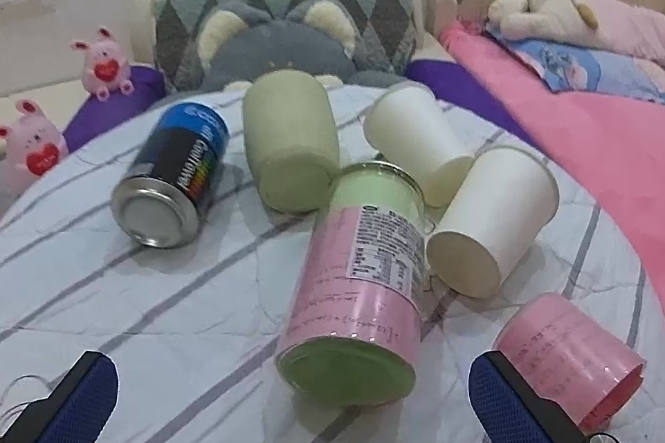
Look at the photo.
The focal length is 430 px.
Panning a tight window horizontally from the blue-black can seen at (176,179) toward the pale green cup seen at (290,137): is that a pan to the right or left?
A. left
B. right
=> B
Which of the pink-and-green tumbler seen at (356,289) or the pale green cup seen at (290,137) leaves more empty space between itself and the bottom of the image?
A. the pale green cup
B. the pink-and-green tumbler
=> A
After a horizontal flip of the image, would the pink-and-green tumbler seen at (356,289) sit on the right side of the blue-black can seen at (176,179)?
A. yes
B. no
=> B
